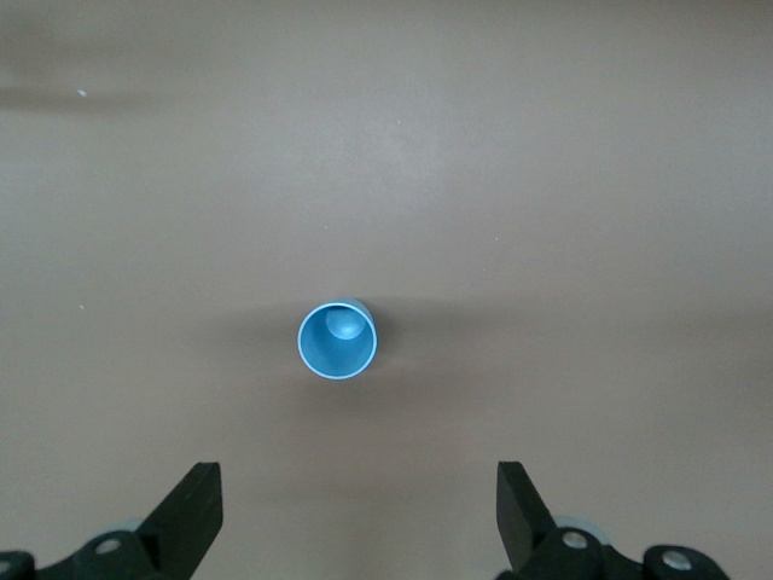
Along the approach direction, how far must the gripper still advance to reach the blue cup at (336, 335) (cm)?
Approx. 40.9 centimeters
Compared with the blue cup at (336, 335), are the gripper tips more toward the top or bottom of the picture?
Bottom
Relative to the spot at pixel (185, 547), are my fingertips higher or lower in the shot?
Higher
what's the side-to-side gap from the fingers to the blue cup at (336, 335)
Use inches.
Left by 2.2 inches
